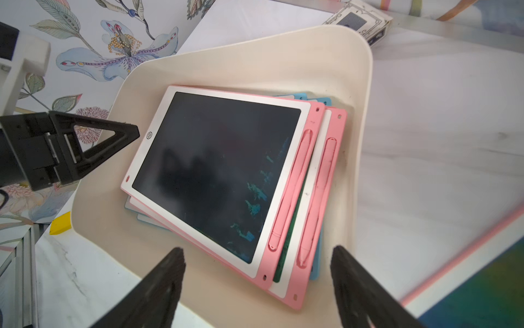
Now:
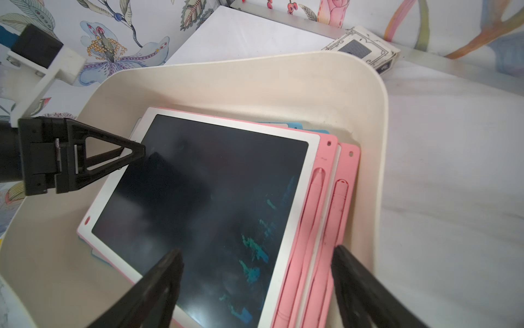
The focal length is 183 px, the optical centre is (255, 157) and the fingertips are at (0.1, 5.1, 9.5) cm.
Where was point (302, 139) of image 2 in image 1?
[296, 107]
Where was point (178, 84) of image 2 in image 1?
[192, 69]
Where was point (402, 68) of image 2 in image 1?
[396, 34]
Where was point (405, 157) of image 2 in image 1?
[395, 112]
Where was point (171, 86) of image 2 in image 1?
[187, 71]
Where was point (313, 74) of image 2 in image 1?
[314, 48]
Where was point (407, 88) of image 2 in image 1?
[400, 52]
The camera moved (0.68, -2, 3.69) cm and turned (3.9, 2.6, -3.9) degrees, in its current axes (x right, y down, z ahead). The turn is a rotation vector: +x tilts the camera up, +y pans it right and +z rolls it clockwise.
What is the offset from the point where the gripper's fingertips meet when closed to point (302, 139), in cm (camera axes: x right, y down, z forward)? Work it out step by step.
Same point in image 1: (296, 107)
Lens distortion: small, but non-square pixels can throw off triangulation
Depth ≈ 17.0 cm
Right of the camera = (x - centre x) × depth / focal length = (302 - 255) × 17.0 / 183 = 4.4 cm
Down from the camera = (y - centre y) × depth / focal length = (139 - 157) × 17.0 / 183 = -1.7 cm
From the fingertips = (right, down, depth) - fingertips = (4.4, -1.7, 17.0) - (0.1, 5.1, 9.5) = (4.3, -6.8, 7.5) cm
Would the fingertips close on that exact spot? no
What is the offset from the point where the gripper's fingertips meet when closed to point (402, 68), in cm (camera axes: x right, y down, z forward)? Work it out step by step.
Same point in image 1: (396, 34)
Lens distortion: small
With the camera's turn undone = (396, 34) rotated by (-3.9, -2.6, 3.9) degrees = (385, 64)
Disparity in x = 385 - 402 = -17 px
Pixels from centre = 385 - 255 = 130 px
Depth = (focal length × move right - pixels from centre × move ahead) / disparity = (183 × 0.68 - 130 × 3.69) / (-17) = (124.44 - 479.7) / (-17) = -355.26 / (-17) = 20.9 cm
Right of the camera ≈ 16.9 cm
Down from the camera ≈ -9.5 cm
From the fingertips = (right, down, depth) - fingertips = (16.9, -9.5, 20.9) - (0.1, 5.1, 9.5) = (16.8, -14.6, 11.4) cm
Would the fingertips close on that exact spot? no
